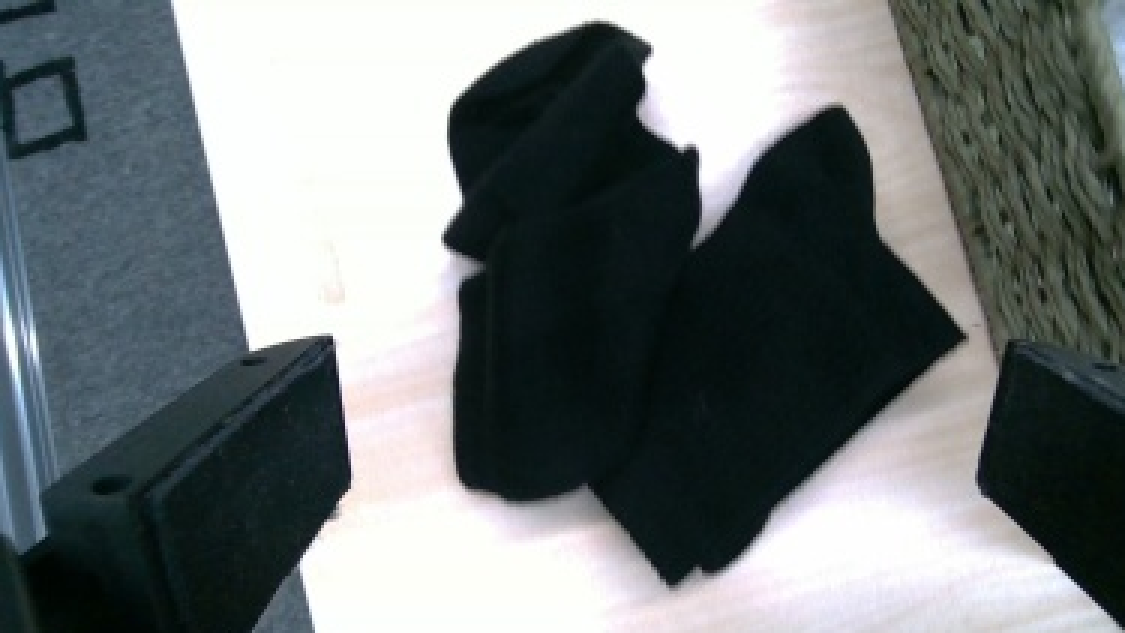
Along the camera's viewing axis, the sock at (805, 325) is 20.1 centimeters out.
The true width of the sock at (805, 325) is 7.3 centimeters.
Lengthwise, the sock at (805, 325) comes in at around 11.8 centimeters.
